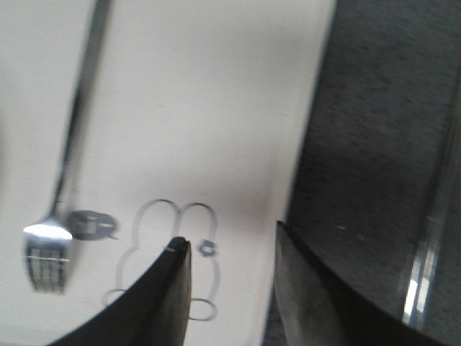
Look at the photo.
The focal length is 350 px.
Laterally, the fork lies away from the gripper tips by 10.3 centimeters to the left.
The forward distance from the fingertips along the tool axis to the fork is 7.3 centimeters.
